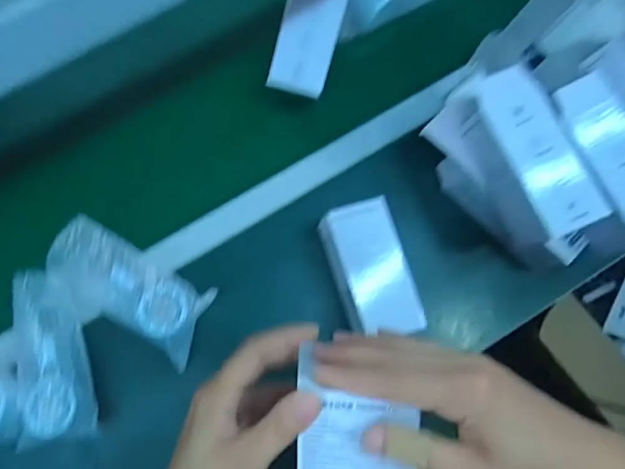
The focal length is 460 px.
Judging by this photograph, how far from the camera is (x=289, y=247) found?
65.2 cm

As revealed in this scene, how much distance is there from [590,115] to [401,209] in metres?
0.236

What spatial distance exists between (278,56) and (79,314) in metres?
0.406

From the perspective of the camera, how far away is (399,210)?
0.666 meters

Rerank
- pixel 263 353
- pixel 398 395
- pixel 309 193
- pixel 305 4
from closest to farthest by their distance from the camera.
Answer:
pixel 398 395, pixel 263 353, pixel 305 4, pixel 309 193

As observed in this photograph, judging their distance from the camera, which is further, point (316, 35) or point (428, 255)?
point (428, 255)

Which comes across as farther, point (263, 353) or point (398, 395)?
point (263, 353)

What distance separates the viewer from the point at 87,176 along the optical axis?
0.655 meters

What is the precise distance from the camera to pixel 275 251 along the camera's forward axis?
2.121 feet

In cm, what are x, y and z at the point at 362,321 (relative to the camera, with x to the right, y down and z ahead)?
(5.6, 10.2, 55.0)

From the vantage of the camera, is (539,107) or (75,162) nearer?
(539,107)

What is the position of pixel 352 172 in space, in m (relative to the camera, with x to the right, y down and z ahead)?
(0.053, -0.085, 0.646)

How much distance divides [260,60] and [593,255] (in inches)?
19.16

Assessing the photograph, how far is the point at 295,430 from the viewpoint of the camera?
269 millimetres

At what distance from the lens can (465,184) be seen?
62.0 cm

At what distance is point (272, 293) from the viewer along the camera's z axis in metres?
0.650

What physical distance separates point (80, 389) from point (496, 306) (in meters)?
0.536

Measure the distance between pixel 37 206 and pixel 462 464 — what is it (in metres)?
0.653

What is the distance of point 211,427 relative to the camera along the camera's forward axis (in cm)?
27.1

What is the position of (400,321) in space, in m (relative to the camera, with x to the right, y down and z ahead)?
(0.100, 0.101, 0.555)

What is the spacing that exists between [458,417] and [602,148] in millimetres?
397

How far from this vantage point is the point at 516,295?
0.645 meters

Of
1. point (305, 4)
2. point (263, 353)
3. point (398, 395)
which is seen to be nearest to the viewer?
point (398, 395)
